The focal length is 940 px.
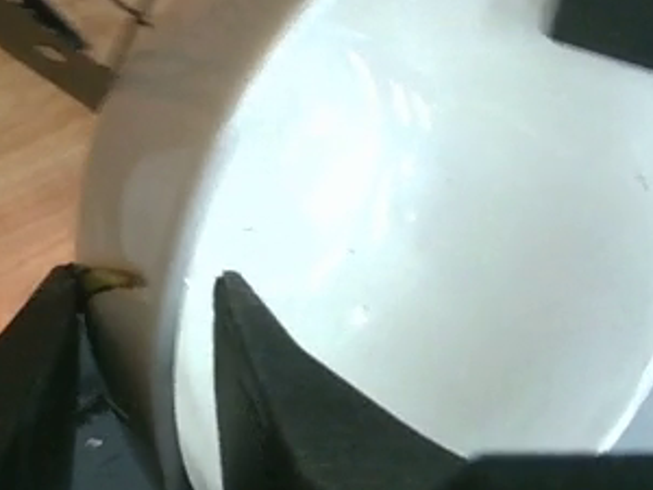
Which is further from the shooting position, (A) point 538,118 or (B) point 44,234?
(B) point 44,234

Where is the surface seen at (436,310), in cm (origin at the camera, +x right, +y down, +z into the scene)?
(2.0, 1.2, 18.9)

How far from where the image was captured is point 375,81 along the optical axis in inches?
6.91

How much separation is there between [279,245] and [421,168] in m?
0.032

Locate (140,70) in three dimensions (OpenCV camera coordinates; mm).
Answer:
(-26, -24, 126)

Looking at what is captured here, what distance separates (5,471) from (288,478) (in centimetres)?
2.1

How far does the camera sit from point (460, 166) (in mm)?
186

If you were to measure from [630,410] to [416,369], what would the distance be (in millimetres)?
37

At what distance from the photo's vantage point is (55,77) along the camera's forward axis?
0.908 ft

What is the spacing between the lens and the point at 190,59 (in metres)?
0.117

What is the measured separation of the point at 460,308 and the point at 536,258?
0.056 ft

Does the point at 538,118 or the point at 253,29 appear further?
the point at 538,118

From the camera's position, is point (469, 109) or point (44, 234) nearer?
point (469, 109)

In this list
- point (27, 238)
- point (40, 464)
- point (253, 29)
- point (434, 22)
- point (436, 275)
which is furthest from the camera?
point (27, 238)

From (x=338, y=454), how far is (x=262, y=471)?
1.2cm

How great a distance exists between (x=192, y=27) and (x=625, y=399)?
0.352 ft

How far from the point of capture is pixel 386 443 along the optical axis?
0.272 ft

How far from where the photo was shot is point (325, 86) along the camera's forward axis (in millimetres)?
172

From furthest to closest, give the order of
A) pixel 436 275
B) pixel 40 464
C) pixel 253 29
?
1. pixel 436 275
2. pixel 253 29
3. pixel 40 464

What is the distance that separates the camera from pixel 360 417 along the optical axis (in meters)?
0.090

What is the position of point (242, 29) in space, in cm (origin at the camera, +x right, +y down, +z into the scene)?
(-1.0, -2.6, 11.1)

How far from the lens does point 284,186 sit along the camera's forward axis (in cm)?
17.5

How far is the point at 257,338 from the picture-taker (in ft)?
0.361
